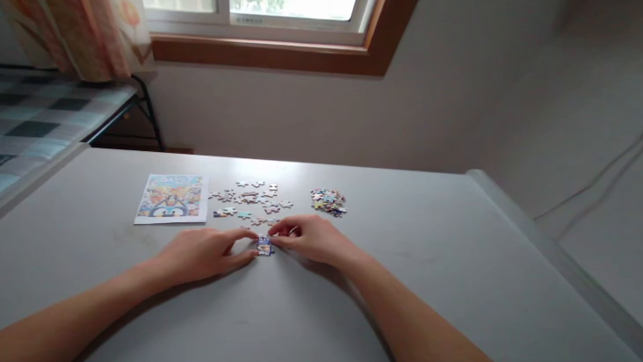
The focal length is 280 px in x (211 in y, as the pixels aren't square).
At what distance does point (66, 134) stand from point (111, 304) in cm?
78.4

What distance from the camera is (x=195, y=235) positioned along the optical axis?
0.299 metres

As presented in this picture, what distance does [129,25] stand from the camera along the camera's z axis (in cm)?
94.4

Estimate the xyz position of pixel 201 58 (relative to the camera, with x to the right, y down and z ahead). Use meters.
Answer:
(-0.465, -0.616, 1.104)

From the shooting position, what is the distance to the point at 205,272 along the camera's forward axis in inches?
11.06

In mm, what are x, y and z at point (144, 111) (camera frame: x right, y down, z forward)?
(-713, -375, 1074)

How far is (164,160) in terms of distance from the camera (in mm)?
511

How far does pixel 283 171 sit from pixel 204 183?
0.154 meters

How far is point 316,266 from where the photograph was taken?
1.168 feet

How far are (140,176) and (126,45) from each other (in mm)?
885

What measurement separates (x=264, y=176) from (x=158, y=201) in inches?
7.70

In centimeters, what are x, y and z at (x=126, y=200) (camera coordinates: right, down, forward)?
(-30.5, 3.8, 38.8)

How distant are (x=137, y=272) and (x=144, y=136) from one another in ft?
3.640

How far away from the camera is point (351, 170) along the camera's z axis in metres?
0.582

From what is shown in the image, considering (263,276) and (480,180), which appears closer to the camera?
(263,276)

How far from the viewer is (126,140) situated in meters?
0.995

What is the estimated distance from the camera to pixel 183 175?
47.3 centimetres

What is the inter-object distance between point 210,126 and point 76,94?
1.777 ft

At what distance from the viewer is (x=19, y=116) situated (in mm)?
713
